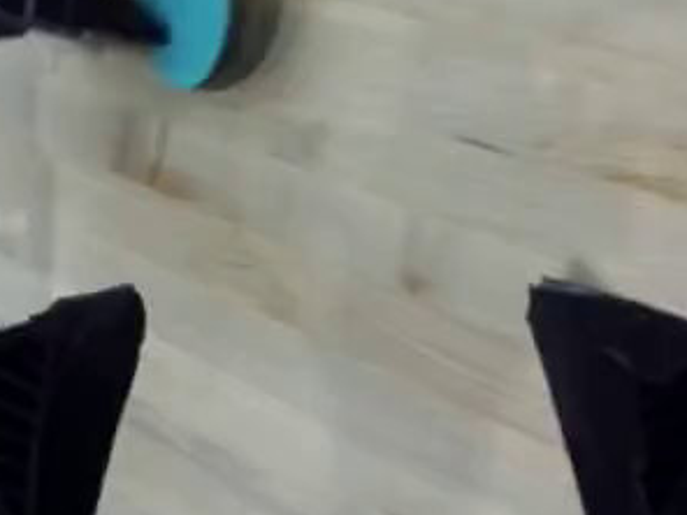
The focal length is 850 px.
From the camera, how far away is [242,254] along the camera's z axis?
0.527m

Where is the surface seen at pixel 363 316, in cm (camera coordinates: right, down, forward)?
(1.1, 3.4, 48.6)

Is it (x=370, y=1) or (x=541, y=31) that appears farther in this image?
(x=370, y=1)

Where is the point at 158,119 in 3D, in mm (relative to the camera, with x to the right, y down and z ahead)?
(-123, -92, 561)

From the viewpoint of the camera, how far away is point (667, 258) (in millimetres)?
409

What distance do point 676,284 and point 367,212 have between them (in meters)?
0.169

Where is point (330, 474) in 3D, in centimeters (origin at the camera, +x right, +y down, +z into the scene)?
(-0.8, 12.6, 49.6)

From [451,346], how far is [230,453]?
6.47 inches

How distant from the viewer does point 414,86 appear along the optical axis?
47.3 cm

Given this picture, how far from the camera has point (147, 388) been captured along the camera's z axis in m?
0.564

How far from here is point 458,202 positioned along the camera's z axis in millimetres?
460

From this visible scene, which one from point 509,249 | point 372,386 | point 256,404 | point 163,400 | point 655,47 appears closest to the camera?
point 655,47

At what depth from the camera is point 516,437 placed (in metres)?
0.443

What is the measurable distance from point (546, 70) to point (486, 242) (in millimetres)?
94

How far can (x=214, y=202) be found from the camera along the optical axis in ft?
1.768

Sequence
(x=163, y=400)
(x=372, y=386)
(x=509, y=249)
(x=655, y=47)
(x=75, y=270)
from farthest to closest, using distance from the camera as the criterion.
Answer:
1. (x=75, y=270)
2. (x=163, y=400)
3. (x=372, y=386)
4. (x=509, y=249)
5. (x=655, y=47)

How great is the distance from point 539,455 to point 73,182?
0.368 meters

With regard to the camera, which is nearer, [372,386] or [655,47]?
[655,47]

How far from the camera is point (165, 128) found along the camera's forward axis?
0.559 metres

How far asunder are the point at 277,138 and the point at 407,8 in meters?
0.109

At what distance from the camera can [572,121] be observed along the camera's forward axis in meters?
0.431

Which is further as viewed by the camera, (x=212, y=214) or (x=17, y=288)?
(x=17, y=288)
